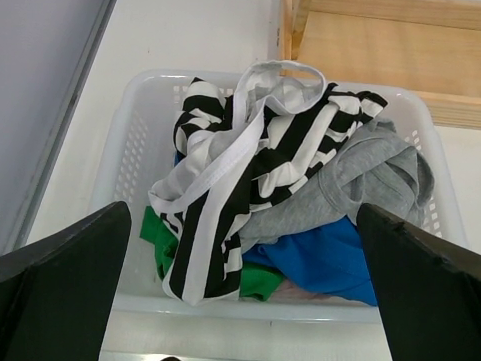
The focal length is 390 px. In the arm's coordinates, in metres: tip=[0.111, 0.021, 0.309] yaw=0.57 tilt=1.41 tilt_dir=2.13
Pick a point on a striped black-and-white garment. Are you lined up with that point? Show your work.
Striped black-and-white garment: pixel (252, 145)
Where the gripper would land if lowered vertically: (232, 308)
Gap right in the picture ≈ 0.008 m
Gap up in the picture ≈ 0.096 m
Picture right, in the arm's axes = (cos(yaw), sin(yaw)) = (cos(0.57), sin(0.57)) = (0.842, 0.540)
Picture up, in the arm's axes = (-sin(yaw), cos(yaw)) = (-0.540, 0.842)
Move = gap right · picture right + gap up · picture up = 0.008 · (0.842, 0.540) + 0.096 · (-0.540, 0.842) = (-0.045, 0.085) m
New position = tip + move = (0.111, 0.021) + (-0.045, 0.085) = (0.066, 0.106) m
Distance to move = √((-0.045)² + 0.085²) = 0.096 m
Lined up (within 0.02 m)? 0.096 ≥ 0.02, so no
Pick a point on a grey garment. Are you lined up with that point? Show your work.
Grey garment: pixel (376, 169)
Where the gripper would land if lowered vertically: (232, 308)
Gap right in the picture ≈ 0.128 m
Gap up in the picture ≈ 0.119 m
Picture right, in the arm's axes = (cos(yaw), sin(yaw)) = (cos(0.57), sin(0.57)) = (0.842, 0.540)
Picture up, in the arm's axes = (-sin(yaw), cos(yaw)) = (-0.540, 0.842)
Move = gap right · picture right + gap up · picture up = 0.128 · (0.842, 0.540) + 0.119 · (-0.540, 0.842) = (0.044, 0.169) m
New position = tip + move = (0.111, 0.021) + (0.044, 0.169) = (0.155, 0.190) m
Distance to move = √(0.044² + 0.169²) = 0.175 m
Lined up (within 0.02 m)? 0.175 ≥ 0.02, so no
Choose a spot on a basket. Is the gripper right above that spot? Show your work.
Basket: pixel (138, 154)
Where the gripper would land if lowered vertically: (232, 308)
Gap right in the picture ≈ -0.110 m
Gap up in the picture ≈ 0.170 m
Picture right, in the arm's axes = (cos(yaw), sin(yaw)) = (cos(0.57), sin(0.57)) = (0.842, 0.540)
Picture up, in the arm's axes = (-sin(yaw), cos(yaw)) = (-0.540, 0.842)
Move = gap right · picture right + gap up · picture up = -0.110 · (0.842, 0.540) + 0.170 · (-0.540, 0.842) = (-0.184, 0.084) m
New position = tip + move = (0.111, 0.021) + (-0.184, 0.084) = (-0.073, 0.105) m
Distance to move = √((-0.184)² + 0.084²) = 0.202 m
Lined up (within 0.02 m)? 0.202 ≥ 0.02, so no
